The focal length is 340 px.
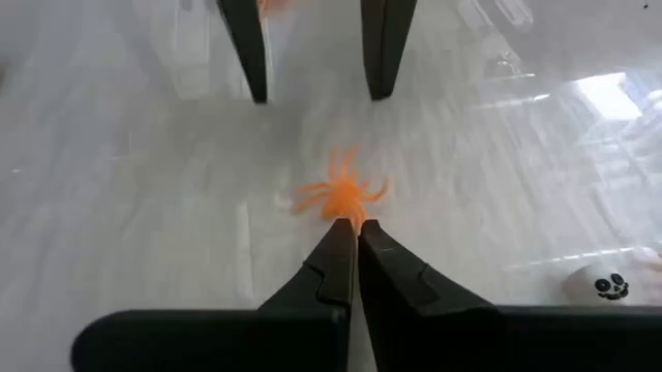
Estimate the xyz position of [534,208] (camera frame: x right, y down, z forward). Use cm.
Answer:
(6.5, 0.7, 10.6)

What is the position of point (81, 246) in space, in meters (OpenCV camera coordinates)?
(-0.070, 0.017, 0.094)

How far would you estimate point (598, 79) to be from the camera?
5.26 inches

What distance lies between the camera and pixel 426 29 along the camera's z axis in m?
0.143

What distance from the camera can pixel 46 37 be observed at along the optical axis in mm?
131

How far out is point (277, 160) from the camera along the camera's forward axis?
110 millimetres

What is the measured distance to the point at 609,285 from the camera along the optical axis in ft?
0.276

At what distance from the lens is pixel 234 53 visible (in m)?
0.133

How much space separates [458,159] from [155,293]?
100 mm

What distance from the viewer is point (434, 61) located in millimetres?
134

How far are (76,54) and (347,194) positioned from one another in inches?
4.66

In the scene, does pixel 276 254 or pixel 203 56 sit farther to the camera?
pixel 203 56

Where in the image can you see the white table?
[123,207]

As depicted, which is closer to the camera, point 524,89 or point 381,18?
point 381,18

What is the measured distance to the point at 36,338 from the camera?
83 millimetres

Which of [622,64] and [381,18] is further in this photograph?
[622,64]

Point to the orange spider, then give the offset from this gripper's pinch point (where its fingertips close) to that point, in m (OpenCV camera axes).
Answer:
(339,193), offset (-0.007, -0.016, -0.004)

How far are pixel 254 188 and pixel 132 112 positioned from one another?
0.054 metres

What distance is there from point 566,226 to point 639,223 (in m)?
0.024
